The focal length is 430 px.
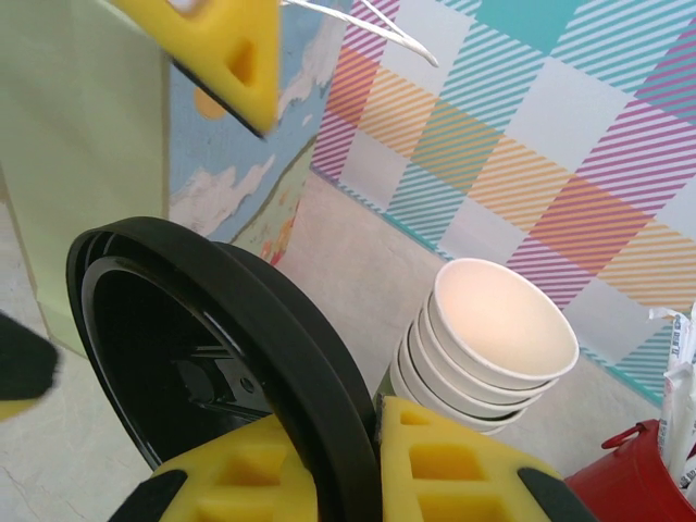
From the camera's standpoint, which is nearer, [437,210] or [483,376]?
[483,376]

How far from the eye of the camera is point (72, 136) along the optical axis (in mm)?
195

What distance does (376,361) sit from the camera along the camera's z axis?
0.411 m

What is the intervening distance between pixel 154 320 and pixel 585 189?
47.5cm

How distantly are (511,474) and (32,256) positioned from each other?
298 mm

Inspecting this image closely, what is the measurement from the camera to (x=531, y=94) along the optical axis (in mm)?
447

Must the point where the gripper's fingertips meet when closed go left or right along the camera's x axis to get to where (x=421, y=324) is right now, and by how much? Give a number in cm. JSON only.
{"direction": "right", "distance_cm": 4.5}

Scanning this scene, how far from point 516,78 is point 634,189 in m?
0.167

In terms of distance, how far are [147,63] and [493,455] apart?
0.565 feet

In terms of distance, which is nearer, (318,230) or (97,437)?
(97,437)

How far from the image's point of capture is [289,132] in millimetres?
299

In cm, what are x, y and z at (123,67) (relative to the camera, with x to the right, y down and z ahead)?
(-8.6, -7.6, 16.6)

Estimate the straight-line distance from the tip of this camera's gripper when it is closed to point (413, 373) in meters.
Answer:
0.171

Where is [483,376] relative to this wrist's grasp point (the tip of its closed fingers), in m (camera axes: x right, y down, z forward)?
(0.071, 0.024, 0.128)

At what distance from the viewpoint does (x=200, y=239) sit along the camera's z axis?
0.227 feet

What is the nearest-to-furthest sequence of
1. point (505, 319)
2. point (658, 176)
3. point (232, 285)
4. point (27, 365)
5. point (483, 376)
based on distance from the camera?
point (232, 285) < point (27, 365) < point (483, 376) < point (505, 319) < point (658, 176)

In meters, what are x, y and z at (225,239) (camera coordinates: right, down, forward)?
(-0.076, -0.015, 0.278)

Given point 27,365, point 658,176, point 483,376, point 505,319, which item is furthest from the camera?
point 658,176

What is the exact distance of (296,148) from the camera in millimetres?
334

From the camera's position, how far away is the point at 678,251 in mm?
433

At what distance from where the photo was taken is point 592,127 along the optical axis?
0.430m

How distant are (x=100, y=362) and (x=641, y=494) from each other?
34.0cm

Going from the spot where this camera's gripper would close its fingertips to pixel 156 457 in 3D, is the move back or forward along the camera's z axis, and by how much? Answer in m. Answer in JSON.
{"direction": "forward", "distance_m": 0.026}

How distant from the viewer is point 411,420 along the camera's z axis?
8.0 cm

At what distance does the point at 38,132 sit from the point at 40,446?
208mm

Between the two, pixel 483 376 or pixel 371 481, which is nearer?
pixel 371 481

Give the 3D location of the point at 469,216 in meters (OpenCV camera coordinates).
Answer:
(0.162, -0.058, 0.547)
